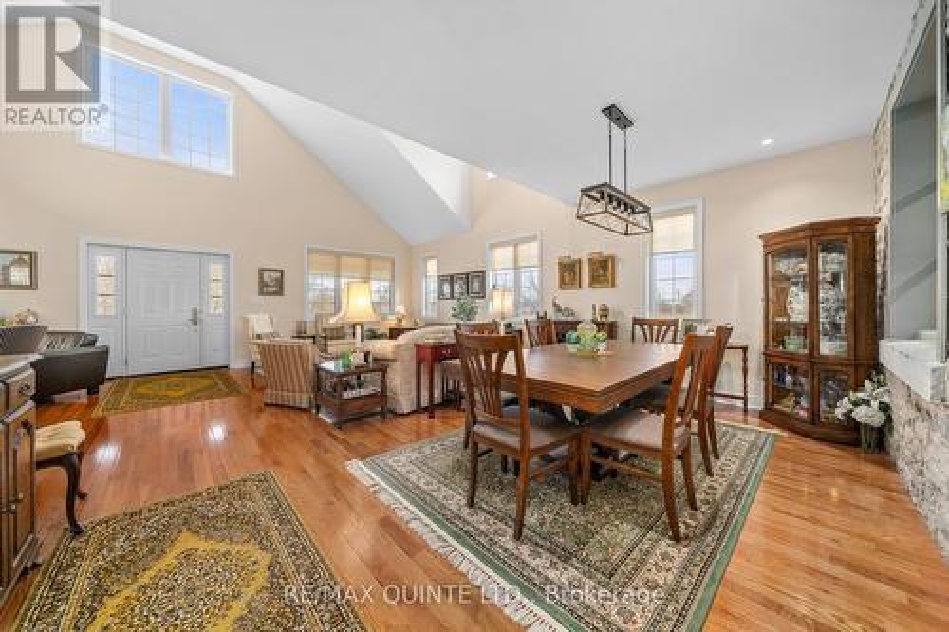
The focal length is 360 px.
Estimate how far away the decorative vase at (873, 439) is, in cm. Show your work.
Edges: (868, 425), (868, 451)
Actual size: about 20.0 cm
Apparent size = 451 - 425 = 26 px
Distance = focal length * actual size / apparent size = 360 * 20.0 / 26 = 276.9 cm
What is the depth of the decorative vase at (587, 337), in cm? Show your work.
Edges: (588, 320), (588, 354)
Actual size: about 25.6 cm
Apparent size = 354 - 320 = 34 px
Distance = focal length * actual size / apparent size = 360 * 25.6 / 34 = 271.1 cm
